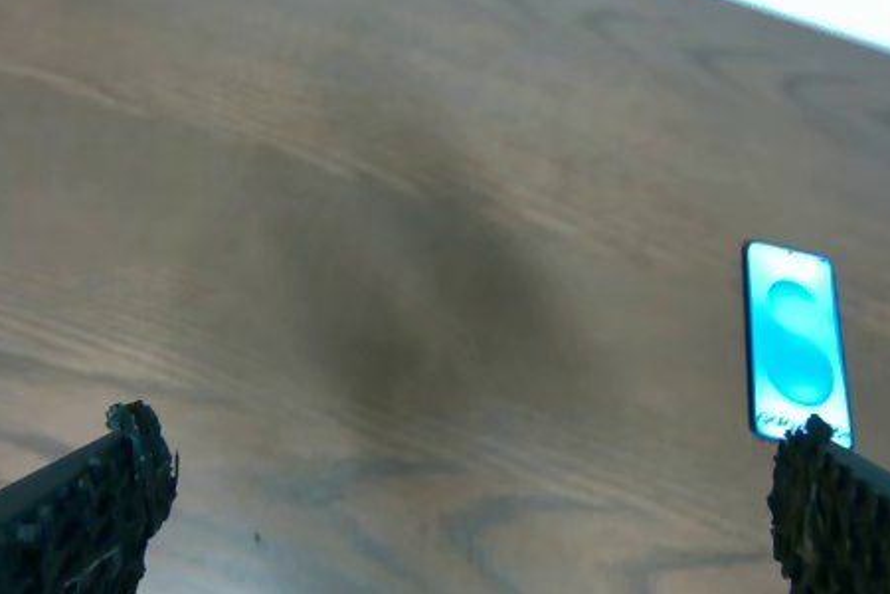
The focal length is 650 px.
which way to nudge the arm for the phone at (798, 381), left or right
Right.
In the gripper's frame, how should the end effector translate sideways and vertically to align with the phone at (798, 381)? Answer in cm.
Right by 23.9 cm; down by 22.5 cm.
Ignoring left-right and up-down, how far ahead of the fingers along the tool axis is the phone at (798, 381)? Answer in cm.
30.6 cm.
